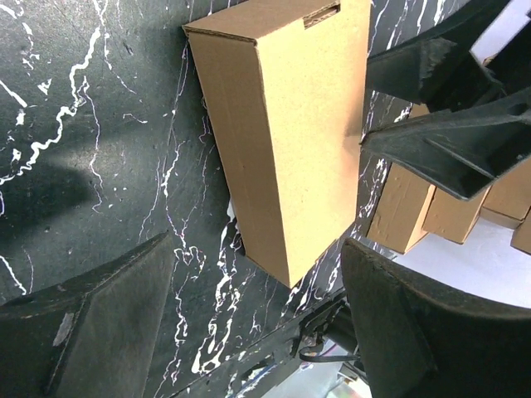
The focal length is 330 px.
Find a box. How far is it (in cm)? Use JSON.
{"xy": [406, 196], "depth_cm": 47.9}
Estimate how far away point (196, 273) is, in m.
0.240
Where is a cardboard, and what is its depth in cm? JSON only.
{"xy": [452, 217], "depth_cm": 48.8}
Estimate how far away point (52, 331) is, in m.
0.062
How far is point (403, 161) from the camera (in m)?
0.213
